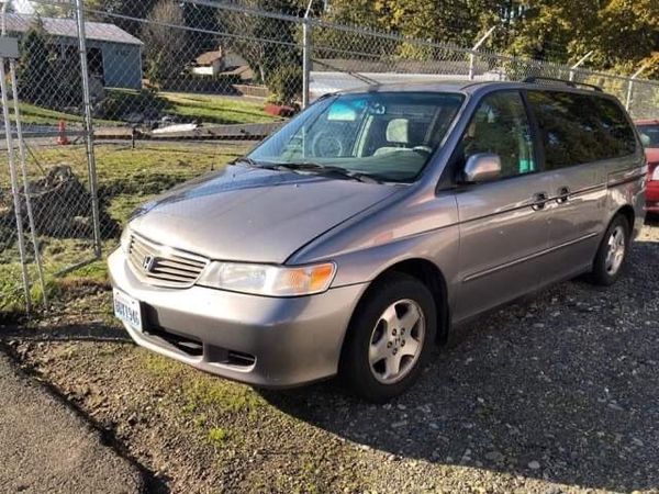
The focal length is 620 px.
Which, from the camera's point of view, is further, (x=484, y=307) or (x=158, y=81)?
(x=158, y=81)

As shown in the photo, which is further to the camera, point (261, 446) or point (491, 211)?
point (491, 211)

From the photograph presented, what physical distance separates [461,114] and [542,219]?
3.26ft

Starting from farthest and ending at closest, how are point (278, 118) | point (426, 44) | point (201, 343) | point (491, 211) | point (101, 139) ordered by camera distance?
point (278, 118), point (101, 139), point (426, 44), point (491, 211), point (201, 343)

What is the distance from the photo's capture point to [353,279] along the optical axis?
2967 mm

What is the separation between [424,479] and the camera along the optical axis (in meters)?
2.82

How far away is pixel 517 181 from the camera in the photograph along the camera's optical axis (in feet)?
13.3

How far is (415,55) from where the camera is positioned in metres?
21.6

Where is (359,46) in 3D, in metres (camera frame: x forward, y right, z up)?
(13.89, 0.67, 4.48)

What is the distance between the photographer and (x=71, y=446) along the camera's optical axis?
295 centimetres

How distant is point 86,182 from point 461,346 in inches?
272

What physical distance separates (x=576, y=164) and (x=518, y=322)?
1.27m

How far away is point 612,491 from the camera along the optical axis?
278 cm

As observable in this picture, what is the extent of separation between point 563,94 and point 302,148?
2190 millimetres

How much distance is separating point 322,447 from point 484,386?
1.12 m

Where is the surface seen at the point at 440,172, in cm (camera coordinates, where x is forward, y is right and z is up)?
(353, 63, 42)

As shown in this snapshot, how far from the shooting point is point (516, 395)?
11.6 feet

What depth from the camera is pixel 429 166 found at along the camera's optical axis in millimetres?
3535

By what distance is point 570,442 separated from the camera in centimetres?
311

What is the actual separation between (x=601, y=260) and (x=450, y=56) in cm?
1612

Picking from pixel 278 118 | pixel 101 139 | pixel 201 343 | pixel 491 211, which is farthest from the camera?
pixel 278 118

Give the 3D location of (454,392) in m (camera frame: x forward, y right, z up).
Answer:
(3.55, 0.71, -0.83)

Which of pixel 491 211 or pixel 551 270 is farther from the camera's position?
pixel 551 270
